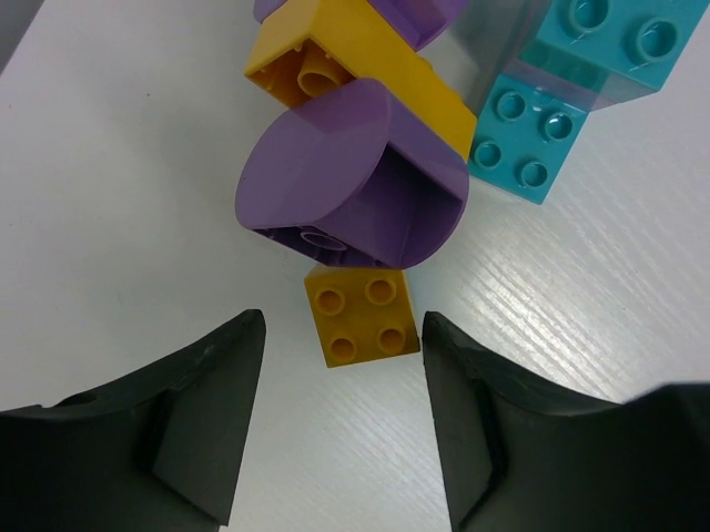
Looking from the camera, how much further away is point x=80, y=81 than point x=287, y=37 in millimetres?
~67 millimeters
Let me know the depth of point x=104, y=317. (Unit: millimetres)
~193 millimeters
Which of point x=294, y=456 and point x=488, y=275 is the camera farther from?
point x=294, y=456
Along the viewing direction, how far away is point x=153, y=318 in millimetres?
~190 millimeters
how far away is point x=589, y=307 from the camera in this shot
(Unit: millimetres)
~168 millimeters
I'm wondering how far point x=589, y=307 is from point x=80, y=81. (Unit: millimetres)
~220 millimeters
